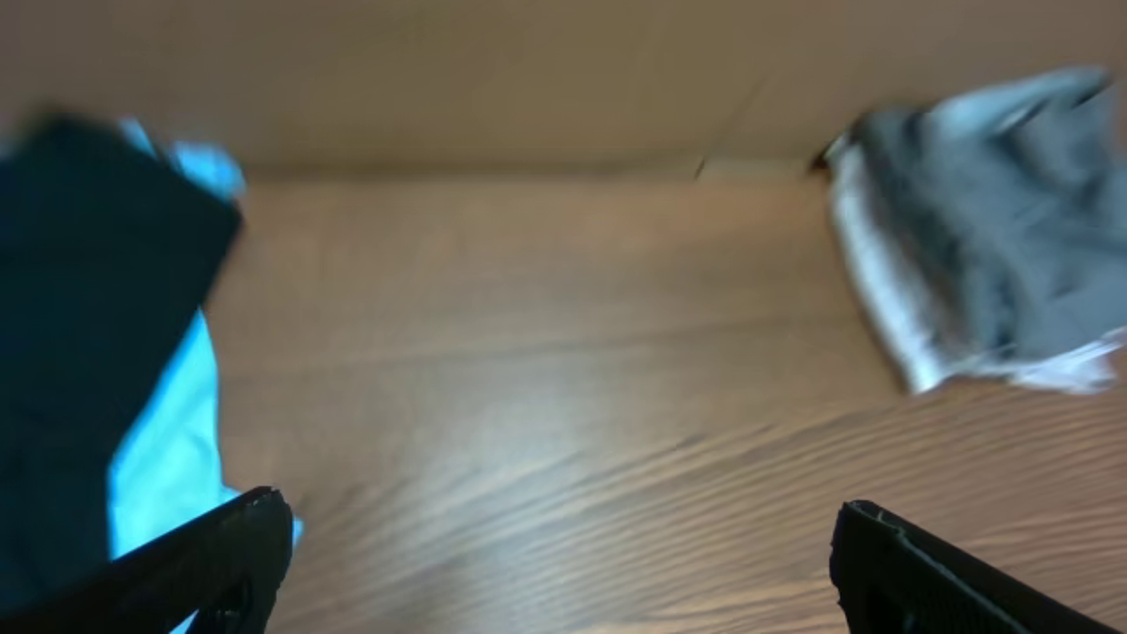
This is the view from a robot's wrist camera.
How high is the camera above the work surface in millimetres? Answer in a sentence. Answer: It's 435 millimetres up.
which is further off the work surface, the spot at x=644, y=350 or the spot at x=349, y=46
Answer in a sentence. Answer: It's the spot at x=349, y=46.
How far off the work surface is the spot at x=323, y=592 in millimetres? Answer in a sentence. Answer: Its height is 0 millimetres.
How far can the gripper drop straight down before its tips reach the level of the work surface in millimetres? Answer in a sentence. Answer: The drop is 336 millimetres.
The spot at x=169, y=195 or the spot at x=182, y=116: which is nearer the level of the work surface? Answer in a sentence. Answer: It's the spot at x=169, y=195.
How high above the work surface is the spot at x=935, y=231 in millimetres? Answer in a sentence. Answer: Its height is 79 millimetres.
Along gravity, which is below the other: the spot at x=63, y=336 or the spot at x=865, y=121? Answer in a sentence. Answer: It's the spot at x=63, y=336.
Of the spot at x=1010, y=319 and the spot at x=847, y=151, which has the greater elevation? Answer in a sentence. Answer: The spot at x=1010, y=319 is higher.
